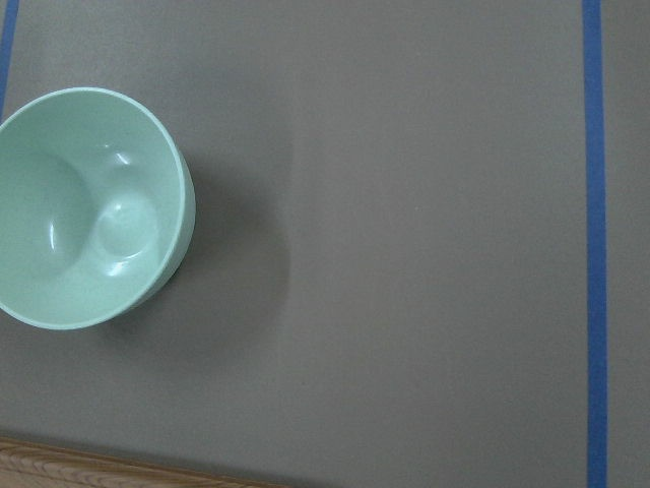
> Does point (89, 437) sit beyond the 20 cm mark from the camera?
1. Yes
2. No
1
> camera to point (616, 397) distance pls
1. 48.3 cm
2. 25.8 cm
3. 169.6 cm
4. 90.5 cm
2
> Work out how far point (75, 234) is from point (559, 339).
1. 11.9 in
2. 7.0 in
1
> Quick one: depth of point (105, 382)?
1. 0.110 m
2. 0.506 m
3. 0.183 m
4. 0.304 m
4
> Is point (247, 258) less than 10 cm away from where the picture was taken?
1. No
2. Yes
1
